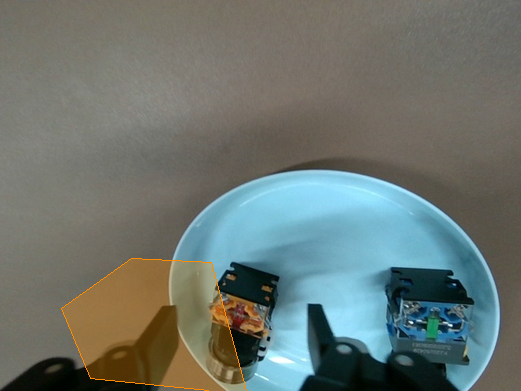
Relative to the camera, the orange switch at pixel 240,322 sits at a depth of 7 inches.
